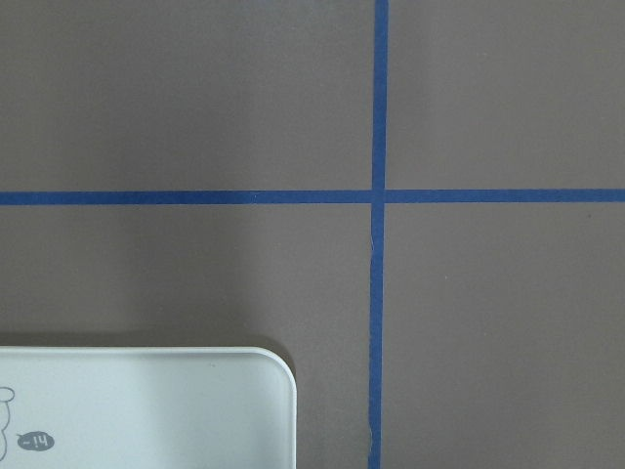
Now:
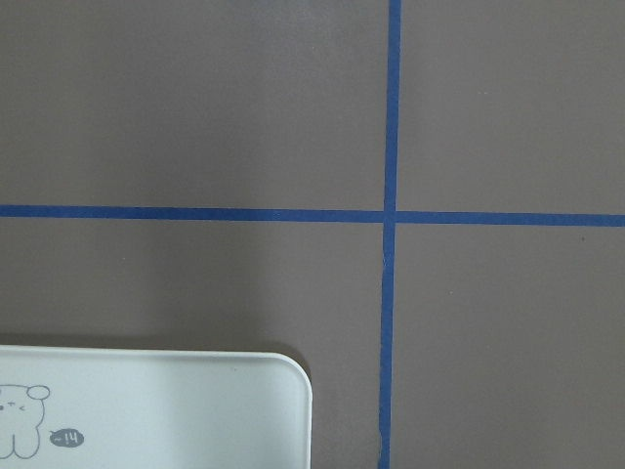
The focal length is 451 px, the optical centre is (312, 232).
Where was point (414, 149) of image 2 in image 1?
[404, 120]
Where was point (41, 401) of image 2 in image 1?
[6, 403]
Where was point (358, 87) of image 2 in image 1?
[341, 51]
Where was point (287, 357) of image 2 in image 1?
[269, 351]
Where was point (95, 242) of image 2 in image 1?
[54, 231]
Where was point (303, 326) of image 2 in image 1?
[286, 317]
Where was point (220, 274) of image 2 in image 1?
[193, 263]
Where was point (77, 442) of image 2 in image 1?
[47, 445]
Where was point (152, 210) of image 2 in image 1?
[116, 195]
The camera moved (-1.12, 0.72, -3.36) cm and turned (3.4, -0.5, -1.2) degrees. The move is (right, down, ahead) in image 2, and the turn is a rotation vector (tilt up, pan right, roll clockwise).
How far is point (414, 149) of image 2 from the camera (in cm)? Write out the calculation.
Match in image 1: (404, 120)
Lens distortion: small
With the camera's turn undone = (404, 120) rotated by (-3.4, 0.5, 1.2) degrees = (409, 150)
Disparity in x = 409 - 414 = -5 px, too small to triangulate
Depth by eye ≈ 37.4 cm
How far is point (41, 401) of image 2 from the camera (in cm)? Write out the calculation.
Match in image 1: (6, 403)
Lens distortion: small
With the camera's turn undone = (6, 403) rotated by (-3.4, 0.5, 1.2) degrees = (1, 427)
Disparity in x = 1 - 41 = -40 px
Pixels from centre = 1 - 312 = -311 px
Depth = (focal length × move right - pixels from centre × move ahead) / disparity = (451 × (-1.12) - (-311) × (-3.36)) / (-40) = (-505.12 - 1044.96) / (-40) = -1550.08 / (-40) = 38.8 cm
